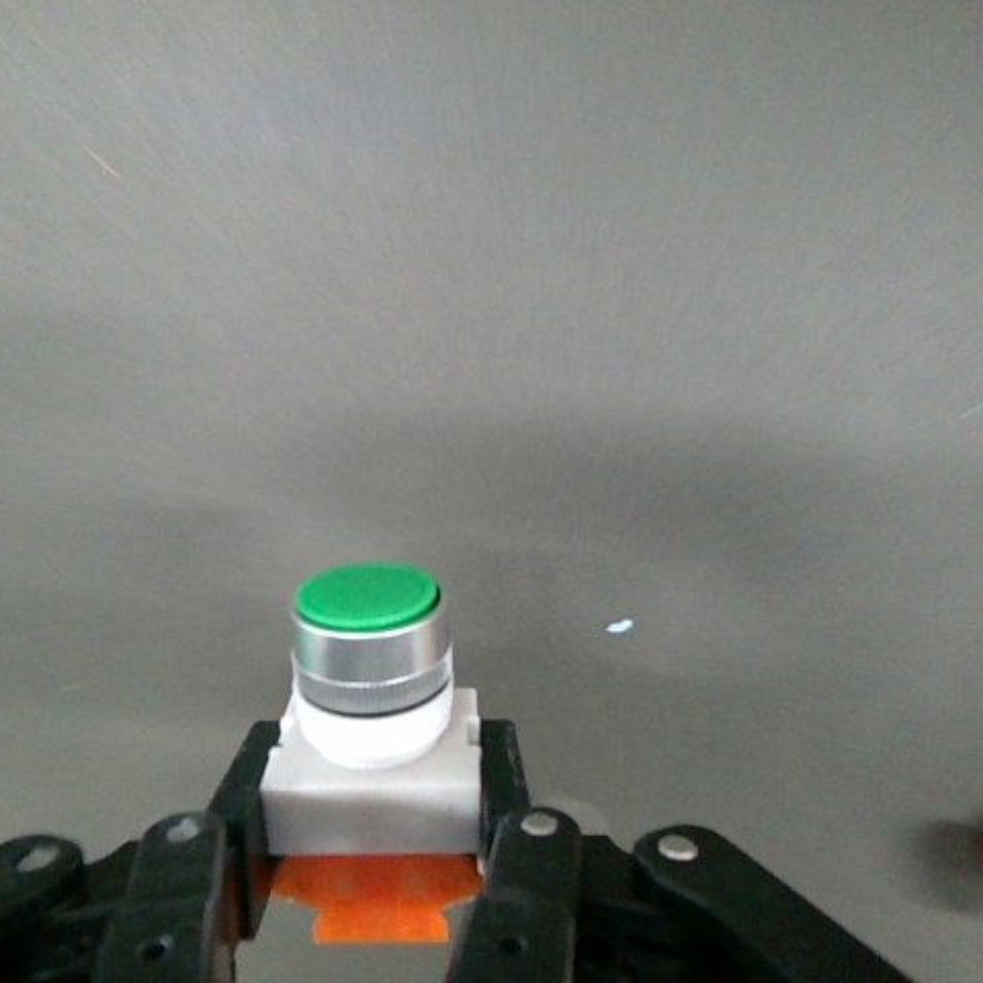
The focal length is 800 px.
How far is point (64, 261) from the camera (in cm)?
19.6
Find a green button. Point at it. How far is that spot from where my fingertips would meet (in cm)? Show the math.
Where the fingertips would meet: at (384, 800), depth: about 16.4 cm
Green button: at (357, 594), depth: about 14.0 cm
Forward = object depth - fingertip depth = 14.0 - 16.4 = -2.4 cm
Right of the fingertips: about -0.3 cm
Down from the fingertips: about -4.6 cm
Distance = sqrt(forward^2 + right^2 + down^2) = sqrt((-2.4)^2 + (-0.3)^2 + (-4.6)^2) = 5.2 cm
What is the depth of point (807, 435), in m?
0.204
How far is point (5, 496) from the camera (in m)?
0.212
